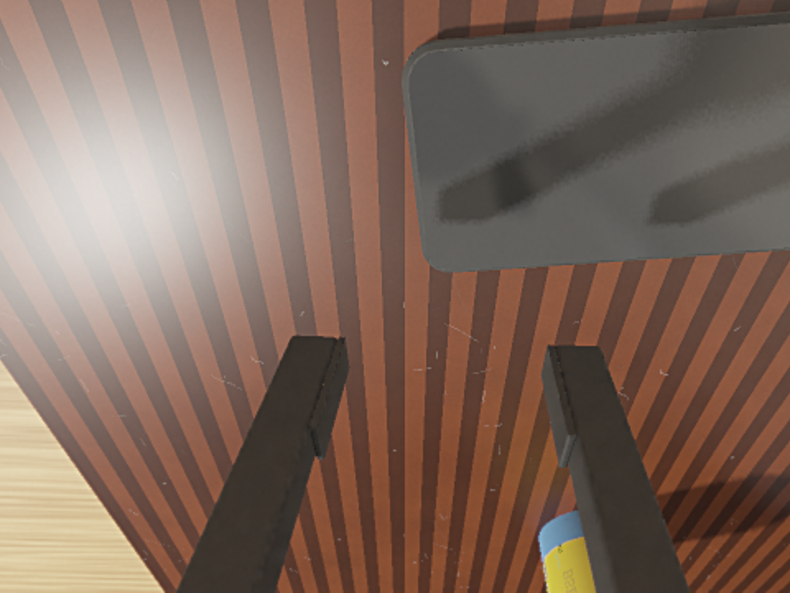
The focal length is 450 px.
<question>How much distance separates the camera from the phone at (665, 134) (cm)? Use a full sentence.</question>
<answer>The camera sees the phone at (665, 134) at a depth of 13 cm.</answer>
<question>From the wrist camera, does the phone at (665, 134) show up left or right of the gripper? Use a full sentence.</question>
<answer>With respect to the fingers, the phone at (665, 134) is located on the right.</answer>
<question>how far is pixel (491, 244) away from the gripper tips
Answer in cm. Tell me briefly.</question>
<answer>Distance from the fingertips to pixel (491, 244): 5 cm.</answer>
